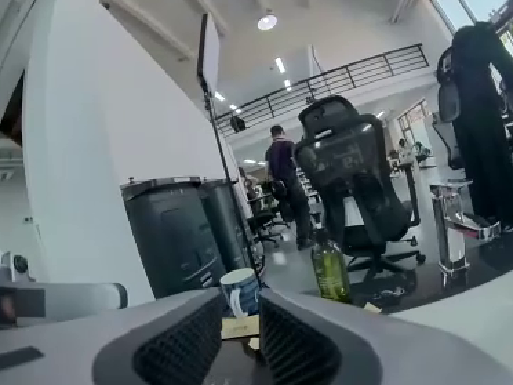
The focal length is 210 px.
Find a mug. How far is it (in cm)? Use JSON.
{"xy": [237, 291], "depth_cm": 38.3}
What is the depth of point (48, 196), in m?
0.470
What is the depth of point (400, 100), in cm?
440.8
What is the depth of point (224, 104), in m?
6.825
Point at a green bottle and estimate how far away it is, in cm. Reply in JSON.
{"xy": [331, 268], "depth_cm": 34.8}
